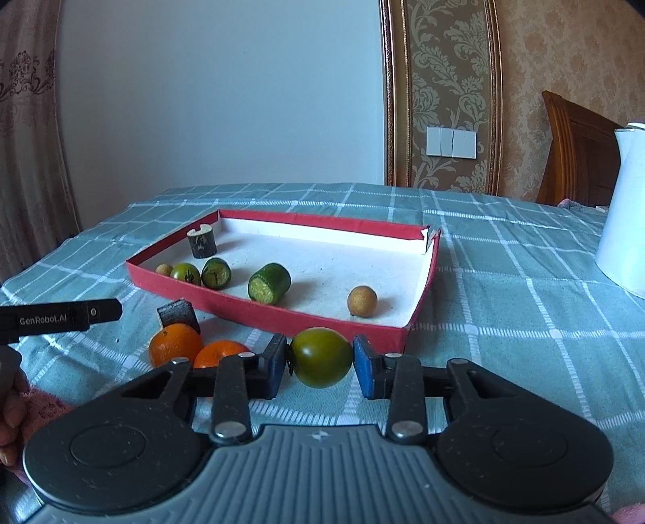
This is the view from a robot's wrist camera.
**Question:** Is it the case that pixel column 546, row 459 is closer to the camera than pixel column 100, row 177? Return JSON.
**Answer:** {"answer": true}

**Question:** How far is pixel column 504, row 63 from where the picture was taken (cm)? Return JSON.
**Answer:** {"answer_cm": 70.9}

**Question:** Compared with pixel column 255, row 65, is pixel column 297, row 224 closer to the camera? Return JSON.
**Answer:** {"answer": true}

**Question:** is pixel column 372, row 169 further away than 170 centimeters from cam
Return JSON.
**Answer:** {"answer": false}

